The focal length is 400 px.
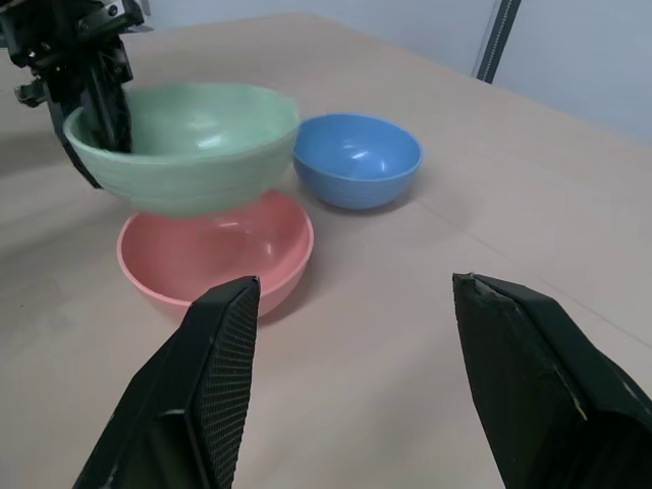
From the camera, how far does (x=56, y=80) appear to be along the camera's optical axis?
243 mm

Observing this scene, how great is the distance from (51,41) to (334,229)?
24.4 centimetres

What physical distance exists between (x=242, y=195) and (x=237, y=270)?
0.315 feet

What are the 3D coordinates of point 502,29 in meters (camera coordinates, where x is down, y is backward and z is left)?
(-0.463, -0.854, -0.394)

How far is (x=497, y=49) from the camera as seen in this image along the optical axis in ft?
2.85

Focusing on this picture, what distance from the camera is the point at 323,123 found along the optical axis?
40.5 cm

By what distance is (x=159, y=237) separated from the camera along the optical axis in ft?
0.95

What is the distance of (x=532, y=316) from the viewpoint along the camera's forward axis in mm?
70

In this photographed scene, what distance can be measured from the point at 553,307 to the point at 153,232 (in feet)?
0.88

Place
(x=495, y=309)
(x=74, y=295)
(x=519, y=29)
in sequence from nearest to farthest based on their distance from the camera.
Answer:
(x=495, y=309), (x=74, y=295), (x=519, y=29)

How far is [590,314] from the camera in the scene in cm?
32.8

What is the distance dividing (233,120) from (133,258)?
123mm

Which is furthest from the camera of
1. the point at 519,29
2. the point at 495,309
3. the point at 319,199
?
the point at 519,29

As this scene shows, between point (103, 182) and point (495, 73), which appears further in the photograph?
point (495, 73)

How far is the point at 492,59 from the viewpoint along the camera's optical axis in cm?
87.8

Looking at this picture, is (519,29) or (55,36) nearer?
(55,36)

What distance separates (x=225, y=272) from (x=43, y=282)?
0.14m

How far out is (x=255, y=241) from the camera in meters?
0.33

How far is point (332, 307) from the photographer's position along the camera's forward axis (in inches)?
12.10

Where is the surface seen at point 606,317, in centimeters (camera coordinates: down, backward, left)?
(6.1, -32.8, -23.7)

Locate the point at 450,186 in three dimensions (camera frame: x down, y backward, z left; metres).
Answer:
(-0.063, -0.443, -0.145)

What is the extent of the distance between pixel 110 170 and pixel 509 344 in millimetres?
201

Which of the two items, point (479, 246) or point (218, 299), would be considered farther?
point (479, 246)
